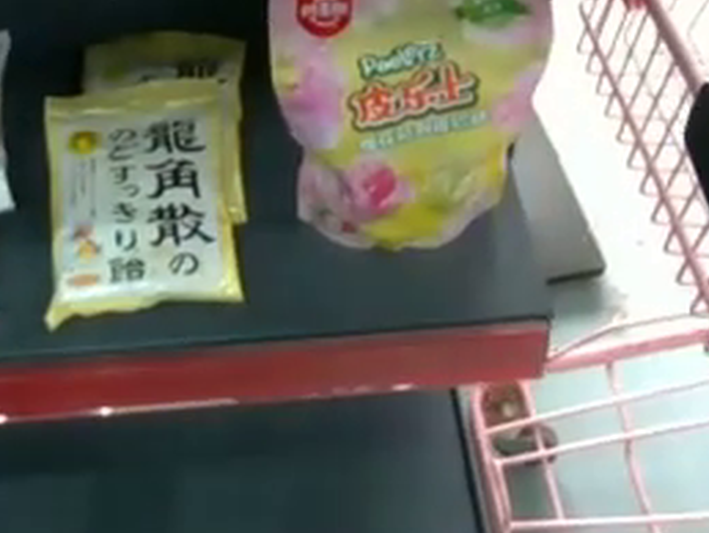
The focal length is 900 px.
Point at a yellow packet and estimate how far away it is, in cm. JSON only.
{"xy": [136, 138], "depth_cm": 67.0}
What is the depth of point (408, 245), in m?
0.654
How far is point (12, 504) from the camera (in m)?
0.945
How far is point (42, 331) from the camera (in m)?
0.607
